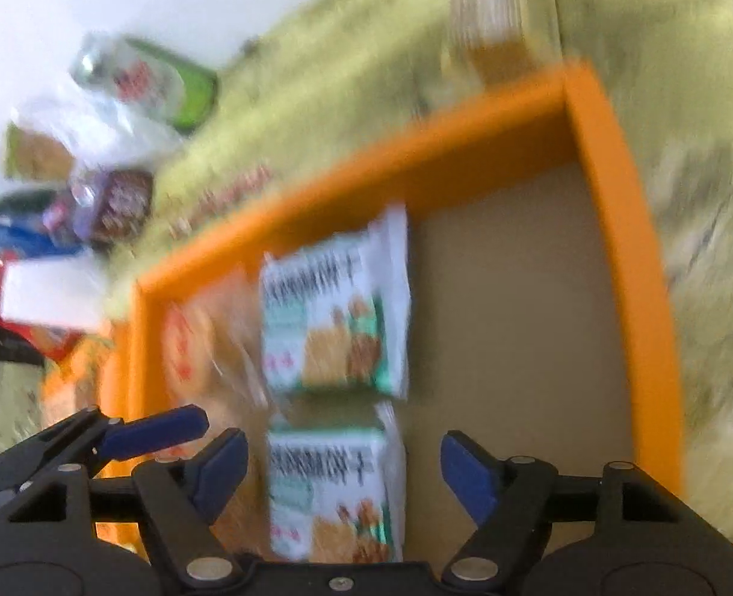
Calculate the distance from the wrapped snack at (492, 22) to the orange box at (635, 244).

13.5 cm

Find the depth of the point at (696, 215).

15.9 cm

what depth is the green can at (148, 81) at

39.4 cm

